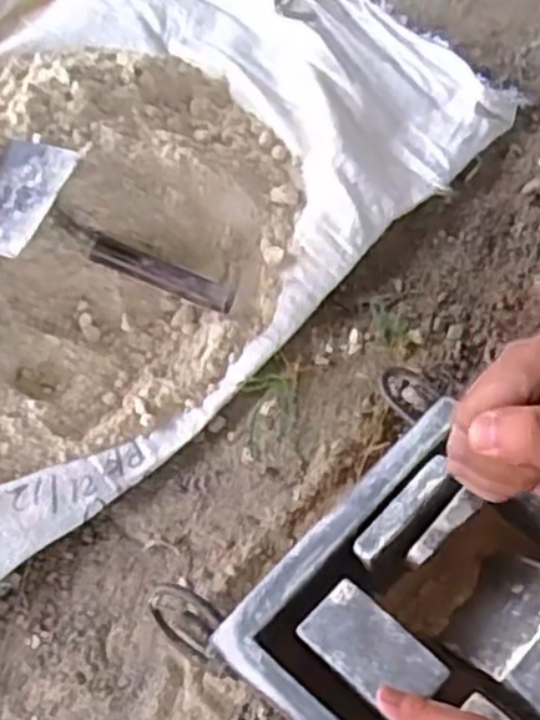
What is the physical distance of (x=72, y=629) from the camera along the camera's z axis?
0.68 metres

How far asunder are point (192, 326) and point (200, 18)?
365 mm

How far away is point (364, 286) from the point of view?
817mm

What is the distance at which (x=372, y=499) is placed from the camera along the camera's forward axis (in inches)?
22.75

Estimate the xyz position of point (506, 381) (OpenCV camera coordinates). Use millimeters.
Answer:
(104, 10, 368)

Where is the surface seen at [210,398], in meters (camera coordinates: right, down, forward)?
(-0.050, 0.037, 0.757)

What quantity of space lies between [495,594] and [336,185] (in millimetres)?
413

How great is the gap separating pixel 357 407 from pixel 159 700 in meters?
0.29

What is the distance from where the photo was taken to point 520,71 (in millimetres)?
933

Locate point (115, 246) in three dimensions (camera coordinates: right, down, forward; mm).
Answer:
(-131, -93, 782)

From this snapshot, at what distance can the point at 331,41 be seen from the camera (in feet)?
3.00

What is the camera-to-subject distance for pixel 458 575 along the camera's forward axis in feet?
2.03

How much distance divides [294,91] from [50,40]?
0.26 m

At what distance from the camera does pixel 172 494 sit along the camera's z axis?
72.4 cm

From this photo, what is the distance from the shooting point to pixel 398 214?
32.37 inches

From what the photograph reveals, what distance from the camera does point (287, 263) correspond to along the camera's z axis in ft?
2.63

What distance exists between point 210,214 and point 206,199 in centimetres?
1.3
